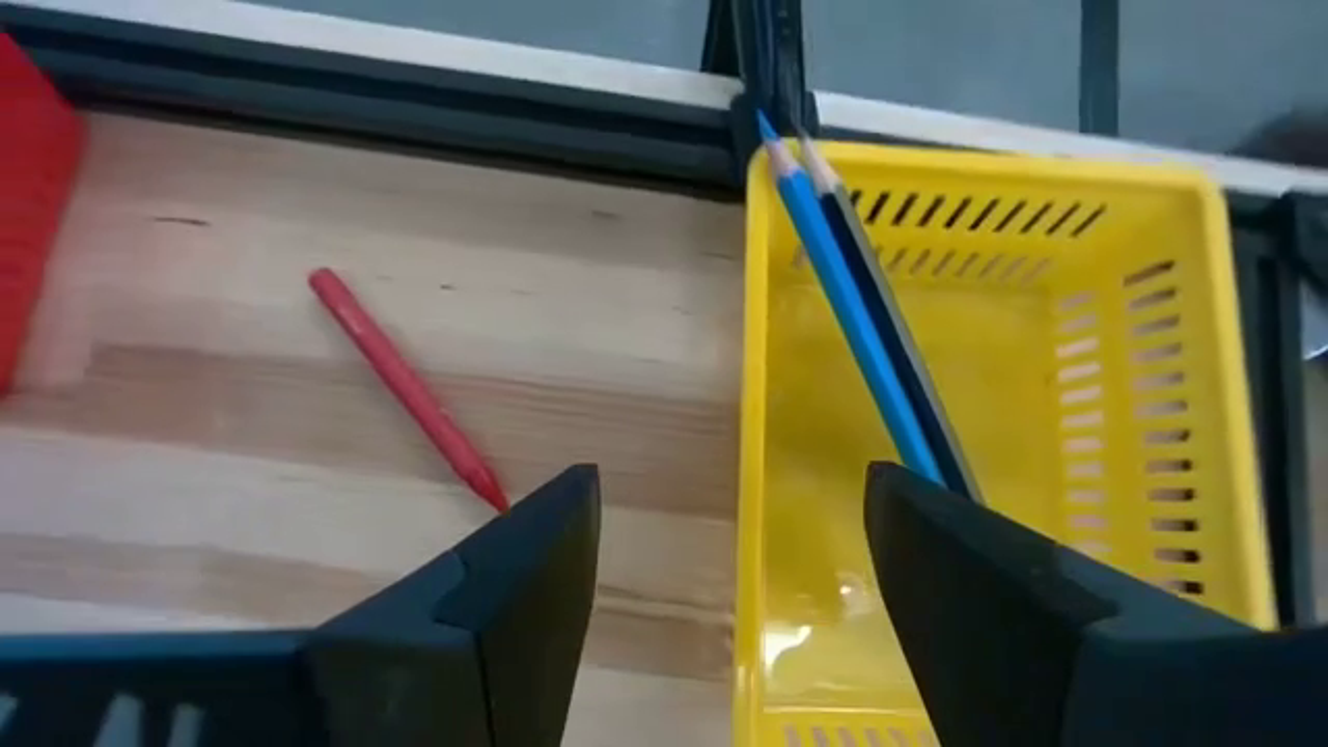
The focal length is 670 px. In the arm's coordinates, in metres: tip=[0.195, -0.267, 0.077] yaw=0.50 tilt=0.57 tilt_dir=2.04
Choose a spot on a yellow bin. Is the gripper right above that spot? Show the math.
Yellow bin: at (1059, 258)
Going straight down, the gripper lands at: (706, 501)
Offset right in the picture ≈ 0.100 m
Offset up in the picture ≈ 0.068 m
Picture right, in the arm's axes = (cos(yaw), sin(yaw)) = (cos(0.50), sin(0.50)) = (0.878, 0.479)
Picture up, in the arm's axes = (-sin(yaw), cos(yaw)) = (-0.479, 0.878)
Move = offset right × picture right + offset up × picture up = 0.100 × (0.878, 0.479) + 0.068 × (-0.479, 0.878) = (0.055, 0.108) m
Goal = tip + move = (0.195, -0.267) + (0.055, 0.108) = (0.250, -0.159) m
Distance to move = √(0.055² + 0.108²) = 0.121 m
Lined up (within 0.02 m)? 0.121 ≥ 0.02, so no
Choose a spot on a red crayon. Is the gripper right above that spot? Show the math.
Red crayon: at (357, 322)
Going straight down, the gripper lands at: (706, 501)
Offset right in the picture ≈ -0.099 m
Offset up in the picture ≈ 0.050 m
Picture right, in the arm's axes = (cos(yaw), sin(yaw)) = (cos(0.50), sin(0.50)) = (0.878, 0.479)
Picture up, in the arm's axes = (-sin(yaw), cos(yaw)) = (-0.479, 0.878)
Move = offset right × picture right + offset up × picture up = -0.099 × (0.878, 0.479) + 0.050 × (-0.479, 0.878) = (-0.111, -0.004) m
Goal = tip + move = (0.195, -0.267) + (-0.111, -0.004) = (0.084, -0.271) m
Distance to move = √((-0.111)² + (-0.004)²) = 0.111 m
Lined up (within 0.02 m)? 0.111 ≥ 0.02, so no
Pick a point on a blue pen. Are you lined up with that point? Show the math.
Blue pen: at (791, 177)
Going straight down, the gripper lands at: (706, 501)
Offset right in the picture ≈ 0.015 m
Offset up in the picture ≈ 0.067 m
Picture right, in the arm's axes = (cos(yaw), sin(yaw)) = (cos(0.50), sin(0.50)) = (0.878, 0.479)
Picture up, in the arm's axes = (-sin(yaw), cos(yaw)) = (-0.479, 0.878)
Move = offset right × picture right + offset up × picture up = 0.015 × (0.878, 0.479) + 0.067 × (-0.479, 0.878) = (-0.019, 0.066) m
Goal = tip + move = (0.195, -0.267) + (-0.019, 0.066) = (0.176, -0.201) m
Distance to move = √((-0.019)² + 0.066²) = 0.069 m
Lined up (within 0.02 m)? 0.069 ≥ 0.02, so no
